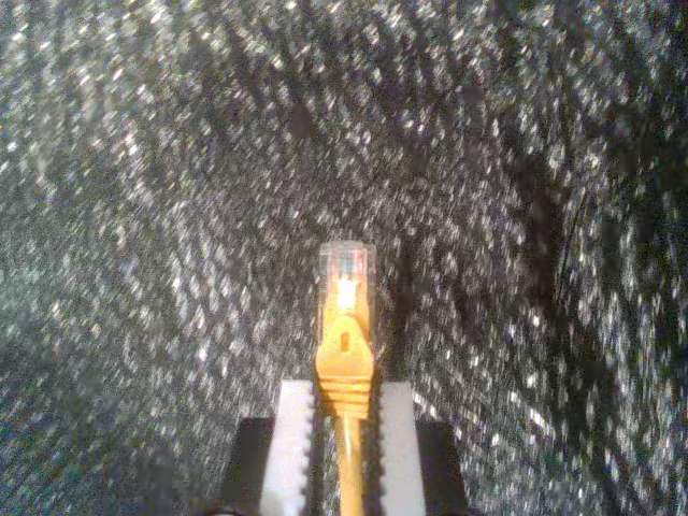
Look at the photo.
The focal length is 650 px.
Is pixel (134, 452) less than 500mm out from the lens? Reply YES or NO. YES
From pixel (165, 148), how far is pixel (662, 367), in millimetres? 184
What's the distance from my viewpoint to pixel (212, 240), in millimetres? 236
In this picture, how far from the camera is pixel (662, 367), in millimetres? 219
